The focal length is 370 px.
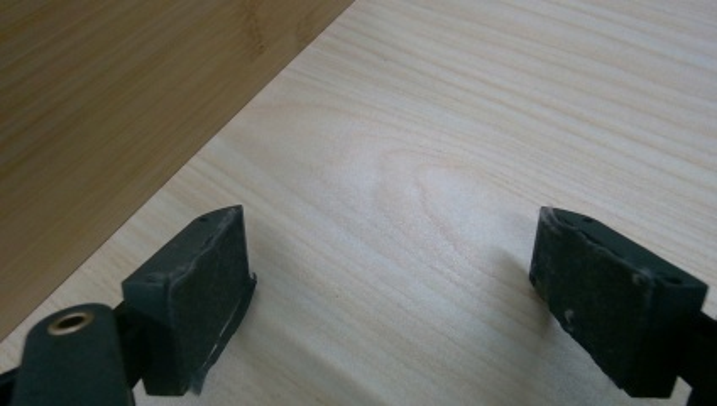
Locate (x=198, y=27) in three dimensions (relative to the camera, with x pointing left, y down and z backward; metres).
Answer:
(0.044, -0.049, -0.102)

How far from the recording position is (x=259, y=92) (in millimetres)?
137

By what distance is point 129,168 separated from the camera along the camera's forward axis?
10.3 centimetres

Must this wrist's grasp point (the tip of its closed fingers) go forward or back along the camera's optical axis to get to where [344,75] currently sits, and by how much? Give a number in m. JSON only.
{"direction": "forward", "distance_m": 0.030}

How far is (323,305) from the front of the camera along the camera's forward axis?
0.099m

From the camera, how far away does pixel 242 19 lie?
11.4cm

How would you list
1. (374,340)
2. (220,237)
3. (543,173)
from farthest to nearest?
(543,173), (374,340), (220,237)

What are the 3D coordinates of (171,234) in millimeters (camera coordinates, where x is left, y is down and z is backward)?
(56, 9, -109)

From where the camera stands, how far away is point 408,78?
141mm

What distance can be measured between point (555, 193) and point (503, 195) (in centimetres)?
1.7

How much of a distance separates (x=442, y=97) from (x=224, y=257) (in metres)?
0.099

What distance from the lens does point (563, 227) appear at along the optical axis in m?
0.077

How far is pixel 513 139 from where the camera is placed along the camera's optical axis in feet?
0.415

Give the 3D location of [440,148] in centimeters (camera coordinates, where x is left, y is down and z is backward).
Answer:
(-2.8, -1.9, -12.5)

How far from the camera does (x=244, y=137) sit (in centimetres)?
12.7

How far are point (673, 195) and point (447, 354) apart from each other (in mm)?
90

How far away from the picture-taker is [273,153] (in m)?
0.124

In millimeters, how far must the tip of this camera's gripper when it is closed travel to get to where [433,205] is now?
16

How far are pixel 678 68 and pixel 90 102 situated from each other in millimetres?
200

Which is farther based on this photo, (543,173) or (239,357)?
(543,173)

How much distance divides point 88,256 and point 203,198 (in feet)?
0.115

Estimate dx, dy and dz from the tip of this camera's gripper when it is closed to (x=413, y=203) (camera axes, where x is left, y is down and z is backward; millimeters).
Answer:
(-8, -6, -2)

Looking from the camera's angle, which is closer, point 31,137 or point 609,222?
point 31,137

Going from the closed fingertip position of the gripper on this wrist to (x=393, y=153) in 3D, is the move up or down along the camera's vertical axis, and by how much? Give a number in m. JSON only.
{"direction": "up", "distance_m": 0.023}

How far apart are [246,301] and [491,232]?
7.3 cm

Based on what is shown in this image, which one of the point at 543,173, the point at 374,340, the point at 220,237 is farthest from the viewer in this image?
the point at 543,173

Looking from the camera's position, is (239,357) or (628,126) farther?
(628,126)
